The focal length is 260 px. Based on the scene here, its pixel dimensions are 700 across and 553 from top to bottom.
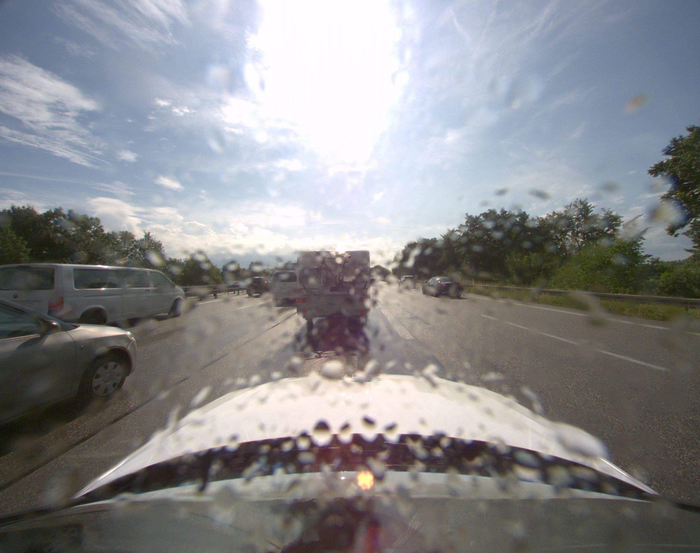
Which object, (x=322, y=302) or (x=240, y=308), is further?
(x=240, y=308)

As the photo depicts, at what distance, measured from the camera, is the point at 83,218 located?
3742cm

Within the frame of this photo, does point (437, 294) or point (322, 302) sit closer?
point (322, 302)

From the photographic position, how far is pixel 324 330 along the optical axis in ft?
24.2

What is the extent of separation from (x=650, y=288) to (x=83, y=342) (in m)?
19.5

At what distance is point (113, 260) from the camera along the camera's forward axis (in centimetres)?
3565

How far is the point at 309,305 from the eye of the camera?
748cm

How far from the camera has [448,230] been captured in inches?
1877

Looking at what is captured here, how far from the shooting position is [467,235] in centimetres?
3050

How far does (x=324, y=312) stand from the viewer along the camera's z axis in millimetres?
7537

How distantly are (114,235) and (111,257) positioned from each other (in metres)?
4.85

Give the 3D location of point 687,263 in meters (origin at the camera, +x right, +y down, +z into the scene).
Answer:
(15.36, -0.50, 12.08)

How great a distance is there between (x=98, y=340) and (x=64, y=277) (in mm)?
5462

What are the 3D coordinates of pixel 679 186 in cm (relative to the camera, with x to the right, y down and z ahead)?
(1861, -501, 1502)

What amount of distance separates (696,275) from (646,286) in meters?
1.91

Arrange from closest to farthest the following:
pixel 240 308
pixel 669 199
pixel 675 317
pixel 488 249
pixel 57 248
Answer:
pixel 675 317 → pixel 240 308 → pixel 669 199 → pixel 488 249 → pixel 57 248

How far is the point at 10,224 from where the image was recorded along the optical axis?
31773mm

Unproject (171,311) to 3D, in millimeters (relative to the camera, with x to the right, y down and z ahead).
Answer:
(-7172, 1425, 10263)

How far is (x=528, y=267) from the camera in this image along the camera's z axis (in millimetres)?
21657

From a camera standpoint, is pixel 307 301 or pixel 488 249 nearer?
pixel 307 301

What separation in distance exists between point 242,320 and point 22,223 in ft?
143

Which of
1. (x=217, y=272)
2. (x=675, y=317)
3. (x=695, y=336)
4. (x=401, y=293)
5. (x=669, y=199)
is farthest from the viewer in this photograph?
(x=217, y=272)

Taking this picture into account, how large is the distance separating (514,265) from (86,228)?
2105 inches
